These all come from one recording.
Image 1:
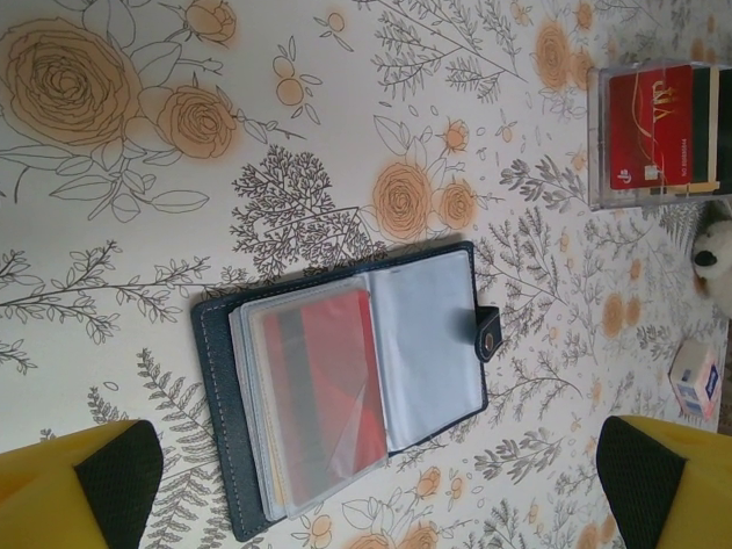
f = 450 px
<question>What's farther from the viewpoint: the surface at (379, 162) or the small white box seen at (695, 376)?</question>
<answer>small white box seen at (695, 376)</answer>
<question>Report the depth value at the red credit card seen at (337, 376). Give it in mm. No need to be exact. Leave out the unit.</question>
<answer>204</answer>
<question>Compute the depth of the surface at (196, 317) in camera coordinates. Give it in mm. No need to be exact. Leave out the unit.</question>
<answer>173</answer>
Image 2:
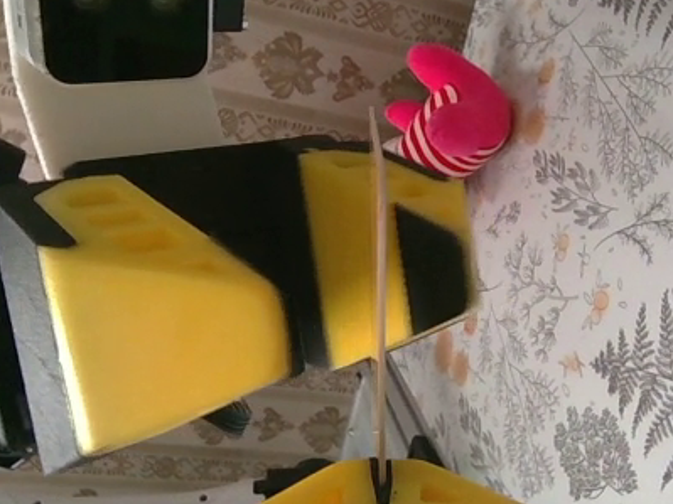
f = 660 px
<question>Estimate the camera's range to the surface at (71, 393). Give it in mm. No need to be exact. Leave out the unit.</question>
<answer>106</answer>
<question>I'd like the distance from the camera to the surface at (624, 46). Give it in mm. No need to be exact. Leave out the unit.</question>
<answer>383</answer>
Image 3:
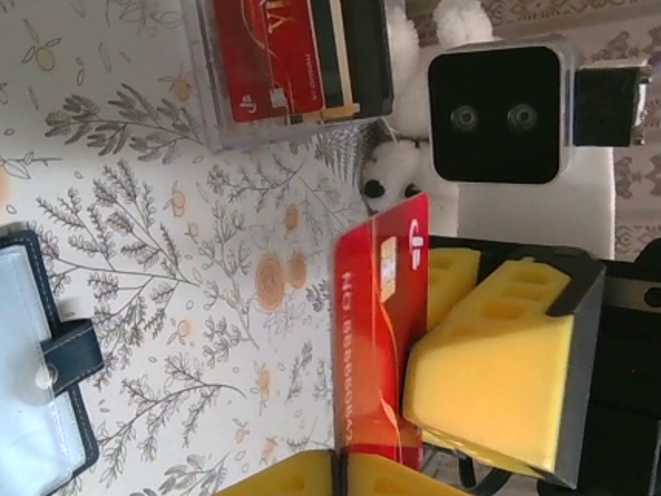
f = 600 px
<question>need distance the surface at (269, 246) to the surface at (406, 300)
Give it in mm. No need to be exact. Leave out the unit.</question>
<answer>300</answer>
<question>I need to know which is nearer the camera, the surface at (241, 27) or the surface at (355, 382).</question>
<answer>surface at (355, 382)</answer>
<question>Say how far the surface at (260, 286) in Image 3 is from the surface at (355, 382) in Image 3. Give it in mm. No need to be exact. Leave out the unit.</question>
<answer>305</answer>
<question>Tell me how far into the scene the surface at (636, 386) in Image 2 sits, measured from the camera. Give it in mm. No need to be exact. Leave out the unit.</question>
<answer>333</answer>
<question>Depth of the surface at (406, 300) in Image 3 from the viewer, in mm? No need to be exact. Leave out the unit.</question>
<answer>117</answer>
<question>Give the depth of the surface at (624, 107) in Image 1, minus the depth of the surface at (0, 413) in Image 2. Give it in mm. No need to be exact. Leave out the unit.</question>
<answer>181</answer>
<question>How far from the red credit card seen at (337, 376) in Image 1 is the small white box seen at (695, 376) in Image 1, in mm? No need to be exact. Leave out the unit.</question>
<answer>445</answer>
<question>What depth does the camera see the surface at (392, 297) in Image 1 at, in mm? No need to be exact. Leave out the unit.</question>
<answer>223</answer>
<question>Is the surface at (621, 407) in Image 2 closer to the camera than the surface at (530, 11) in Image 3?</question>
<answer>Yes</answer>
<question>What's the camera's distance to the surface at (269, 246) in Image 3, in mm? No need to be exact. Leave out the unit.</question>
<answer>411</answer>
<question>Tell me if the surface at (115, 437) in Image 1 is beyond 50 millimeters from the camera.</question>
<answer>Yes</answer>
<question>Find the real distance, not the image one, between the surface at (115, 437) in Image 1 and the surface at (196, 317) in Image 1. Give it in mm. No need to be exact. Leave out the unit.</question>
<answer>95</answer>
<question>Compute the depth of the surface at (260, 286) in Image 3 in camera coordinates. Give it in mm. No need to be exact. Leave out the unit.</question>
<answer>399</answer>
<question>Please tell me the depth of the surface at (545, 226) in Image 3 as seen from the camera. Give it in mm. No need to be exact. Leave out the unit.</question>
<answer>193</answer>
